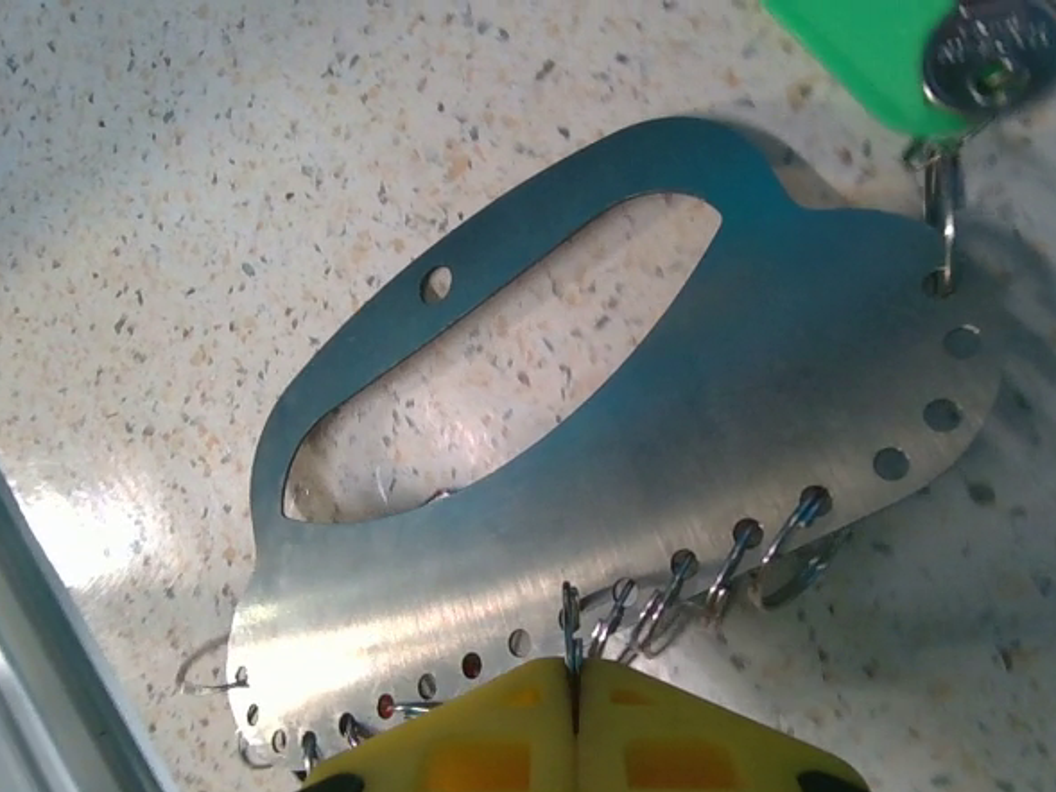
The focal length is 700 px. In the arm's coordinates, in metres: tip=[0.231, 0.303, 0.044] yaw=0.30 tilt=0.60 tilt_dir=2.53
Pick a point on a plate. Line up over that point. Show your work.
Plate: at (709, 413)
Where the gripper would land: (637, 644)
Error right in the image: about 0.013 m
Error up in the image: about 0.038 m
Image right, in the arm's axes = (cos(yaw), sin(yaw)) = (cos(0.30), sin(0.30)) = (0.955, 0.296)
Image up, in the arm's axes = (-sin(yaw), cos(yaw)) = (-0.296, 0.955)
Move = error right * image right + error up * image up = 0.013 * (0.955, 0.296) + 0.038 * (-0.296, 0.955) = (0.001, 0.040) m
New position = tip + move = (0.231, 0.303) + (0.001, 0.040) = (0.232, 0.343) m
Distance to move = sqrt(0.001^2 + 0.040^2) = 0.040 m
Lined up before the move (within 0.02 m)? 0.040 >= 0.02, so no
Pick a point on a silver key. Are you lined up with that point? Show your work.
Silver key: at (995, 43)
Where the gripper would land: (637, 644)
Error right in the image: about 0.054 m
Error up in the image: about 0.091 m
Image right, in the arm's axes = (cos(yaw), sin(yaw)) = (cos(0.30), sin(0.30)) = (0.955, 0.296)
Image up, in the arm's axes = (-sin(yaw), cos(yaw)) = (-0.296, 0.955)
Move = error right * image right + error up * image up = 0.054 * (0.955, 0.296) + 0.091 * (-0.296, 0.955) = (0.025, 0.103) m
New position = tip + move = (0.231, 0.303) + (0.025, 0.103) = (0.256, 0.406) m
Distance to move = sqrt(0.025^2 + 0.103^2) = 0.106 m
Lined up (within 0.02 m)? 0.106 >= 0.02, so no
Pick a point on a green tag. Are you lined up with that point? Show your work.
Green tag: at (870, 54)
Where the gripper would land: (637, 644)
Error right in the image: about 0.038 m
Error up in the image: about 0.092 m
Image right, in the arm's axes = (cos(yaw), sin(yaw)) = (cos(0.30), sin(0.30)) = (0.955, 0.296)
Image up, in the arm's axes = (-sin(yaw), cos(yaw)) = (-0.296, 0.955)
Move = error right * image right + error up * image up = 0.038 * (0.955, 0.296) + 0.092 * (-0.296, 0.955) = (0.009, 0.099) m
New position = tip + move = (0.231, 0.303) + (0.009, 0.099) = (0.240, 0.402) m
Distance to move = sqrt(0.009^2 + 0.099^2) = 0.099 m
Lined up (within 0.02 m)? 0.099 >= 0.02, so no
